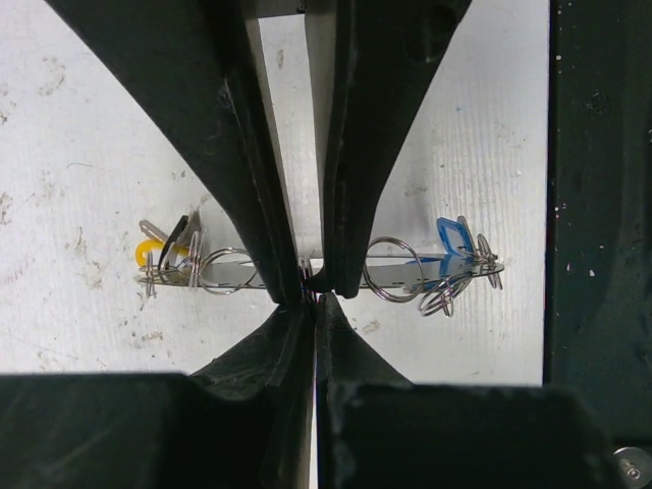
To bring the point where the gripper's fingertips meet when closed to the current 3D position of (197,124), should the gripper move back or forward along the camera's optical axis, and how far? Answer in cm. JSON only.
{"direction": "back", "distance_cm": 7.3}

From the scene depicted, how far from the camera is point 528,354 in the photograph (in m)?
0.277

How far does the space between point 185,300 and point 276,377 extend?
229 millimetres

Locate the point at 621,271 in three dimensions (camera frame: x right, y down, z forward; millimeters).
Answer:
(180, 16, 264)

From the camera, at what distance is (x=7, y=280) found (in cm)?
29.9

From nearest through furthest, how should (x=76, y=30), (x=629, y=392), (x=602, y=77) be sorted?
(x=76, y=30) → (x=602, y=77) → (x=629, y=392)

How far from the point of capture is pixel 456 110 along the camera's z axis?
260mm

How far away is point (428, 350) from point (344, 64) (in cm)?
24.1

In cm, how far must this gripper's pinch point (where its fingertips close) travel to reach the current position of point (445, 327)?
15.6

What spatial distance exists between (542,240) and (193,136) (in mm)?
245

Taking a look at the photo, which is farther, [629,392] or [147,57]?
[629,392]

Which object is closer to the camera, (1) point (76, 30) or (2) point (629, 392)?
(1) point (76, 30)

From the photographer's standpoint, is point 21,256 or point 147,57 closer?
point 147,57

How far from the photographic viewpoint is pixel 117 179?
28.3 centimetres

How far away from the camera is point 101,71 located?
0.899 feet

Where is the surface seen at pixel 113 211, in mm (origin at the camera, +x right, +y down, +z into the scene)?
(-138, -21, 286)

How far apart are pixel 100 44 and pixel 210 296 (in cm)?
24.0

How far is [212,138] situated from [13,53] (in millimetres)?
284

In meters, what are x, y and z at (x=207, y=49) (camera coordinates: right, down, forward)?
(-0.017, -0.029, 0.065)

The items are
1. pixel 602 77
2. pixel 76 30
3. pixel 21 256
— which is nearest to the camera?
pixel 76 30

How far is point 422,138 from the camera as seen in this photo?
264mm

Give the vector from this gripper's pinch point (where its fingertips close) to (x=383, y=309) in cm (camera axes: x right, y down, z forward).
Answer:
(4.1, 2.2, 13.1)

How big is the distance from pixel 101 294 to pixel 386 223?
0.195 metres

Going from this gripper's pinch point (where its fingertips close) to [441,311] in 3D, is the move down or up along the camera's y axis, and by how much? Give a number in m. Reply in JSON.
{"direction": "down", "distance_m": 0.023}

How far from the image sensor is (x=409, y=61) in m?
0.071

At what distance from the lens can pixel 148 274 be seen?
28.1cm

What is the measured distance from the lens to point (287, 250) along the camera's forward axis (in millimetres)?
107
